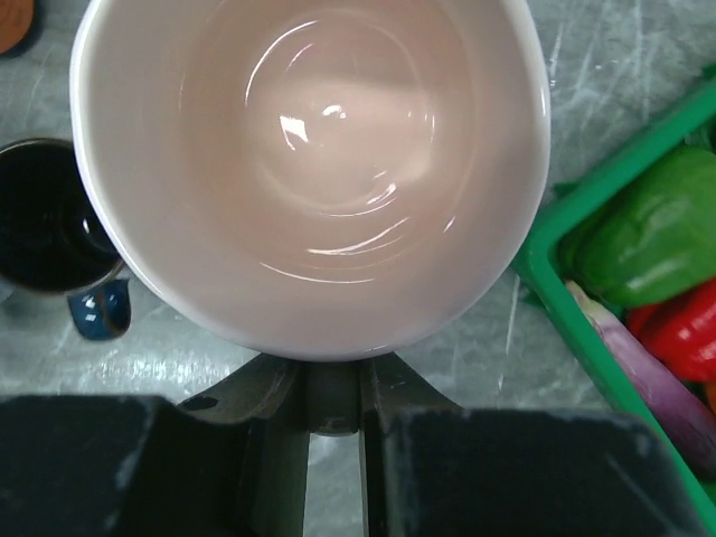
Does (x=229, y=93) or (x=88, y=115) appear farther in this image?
(x=229, y=93)

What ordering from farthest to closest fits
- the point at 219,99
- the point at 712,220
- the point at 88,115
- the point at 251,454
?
the point at 712,220 → the point at 219,99 → the point at 88,115 → the point at 251,454

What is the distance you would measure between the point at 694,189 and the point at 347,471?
25.7 cm

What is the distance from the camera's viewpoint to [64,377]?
25.5cm

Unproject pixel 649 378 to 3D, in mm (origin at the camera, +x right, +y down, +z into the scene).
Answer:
(180, 66, 267)

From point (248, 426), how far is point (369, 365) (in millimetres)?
45

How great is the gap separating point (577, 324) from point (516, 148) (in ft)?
0.531

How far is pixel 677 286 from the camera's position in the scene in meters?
0.240

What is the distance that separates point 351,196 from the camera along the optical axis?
0.443 ft

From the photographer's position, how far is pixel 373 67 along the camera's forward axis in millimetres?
128

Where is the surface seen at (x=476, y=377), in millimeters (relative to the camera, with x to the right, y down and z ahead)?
(80, 71, 293)

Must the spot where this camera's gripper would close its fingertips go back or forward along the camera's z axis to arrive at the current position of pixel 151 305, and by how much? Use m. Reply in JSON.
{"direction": "forward", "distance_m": 0.109}

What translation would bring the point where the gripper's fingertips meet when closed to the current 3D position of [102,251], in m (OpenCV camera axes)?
(-0.129, -0.028, 0.082)

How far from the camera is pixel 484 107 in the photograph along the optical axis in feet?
0.363

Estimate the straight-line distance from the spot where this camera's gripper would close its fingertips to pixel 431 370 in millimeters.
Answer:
156

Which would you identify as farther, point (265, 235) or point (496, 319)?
point (496, 319)

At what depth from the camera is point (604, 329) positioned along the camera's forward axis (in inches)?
10.66

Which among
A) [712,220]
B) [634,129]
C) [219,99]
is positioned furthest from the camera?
[634,129]

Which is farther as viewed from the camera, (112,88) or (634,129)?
(634,129)

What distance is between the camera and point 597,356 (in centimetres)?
23.4

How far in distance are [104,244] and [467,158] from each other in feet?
0.659

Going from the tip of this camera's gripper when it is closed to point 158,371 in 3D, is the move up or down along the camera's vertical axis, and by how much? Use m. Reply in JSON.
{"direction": "down", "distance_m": 0.043}

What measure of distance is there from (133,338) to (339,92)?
0.666ft

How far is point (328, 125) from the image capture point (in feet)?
0.434

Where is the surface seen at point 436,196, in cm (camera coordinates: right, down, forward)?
(2.3, -2.1, 12.5)

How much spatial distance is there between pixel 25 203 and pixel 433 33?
0.178 m

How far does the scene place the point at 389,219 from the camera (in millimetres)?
130
